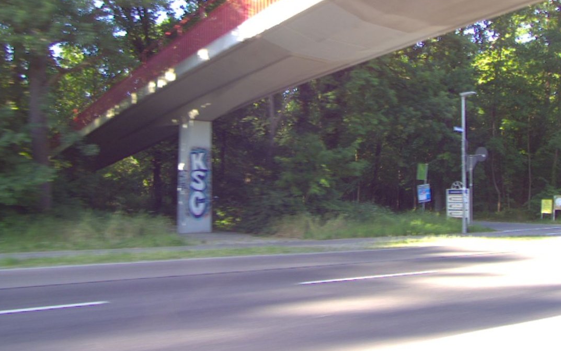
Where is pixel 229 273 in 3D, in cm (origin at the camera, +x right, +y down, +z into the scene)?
(-84, 152, 822)

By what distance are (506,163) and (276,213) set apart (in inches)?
887

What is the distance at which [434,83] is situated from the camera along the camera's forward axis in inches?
971

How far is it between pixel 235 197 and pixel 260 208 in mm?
1636

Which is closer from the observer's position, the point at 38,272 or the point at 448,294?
the point at 448,294

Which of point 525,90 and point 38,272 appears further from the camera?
point 525,90

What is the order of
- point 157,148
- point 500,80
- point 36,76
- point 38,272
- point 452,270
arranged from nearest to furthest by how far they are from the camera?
1. point 38,272
2. point 452,270
3. point 36,76
4. point 157,148
5. point 500,80

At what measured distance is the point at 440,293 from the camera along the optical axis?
23.8 feet

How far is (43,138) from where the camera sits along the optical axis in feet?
52.5

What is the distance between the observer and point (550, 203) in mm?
30112

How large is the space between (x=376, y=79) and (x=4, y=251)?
15.2m

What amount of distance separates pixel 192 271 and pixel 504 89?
31.1 meters

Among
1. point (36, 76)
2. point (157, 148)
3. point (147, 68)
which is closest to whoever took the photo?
point (36, 76)

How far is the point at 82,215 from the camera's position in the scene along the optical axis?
48.5ft

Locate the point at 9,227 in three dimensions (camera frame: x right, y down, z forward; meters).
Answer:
(-7.39, 1.35, 13.59)

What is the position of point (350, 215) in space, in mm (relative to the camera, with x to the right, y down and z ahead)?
(2627, 1453, 19625)

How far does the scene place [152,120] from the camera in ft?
69.8

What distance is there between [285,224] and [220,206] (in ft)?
22.7

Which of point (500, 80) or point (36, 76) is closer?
point (36, 76)

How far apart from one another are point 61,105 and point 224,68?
502 cm

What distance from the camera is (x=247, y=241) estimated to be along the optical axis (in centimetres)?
1394

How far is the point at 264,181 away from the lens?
66.4ft

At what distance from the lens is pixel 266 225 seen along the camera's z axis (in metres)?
19.0
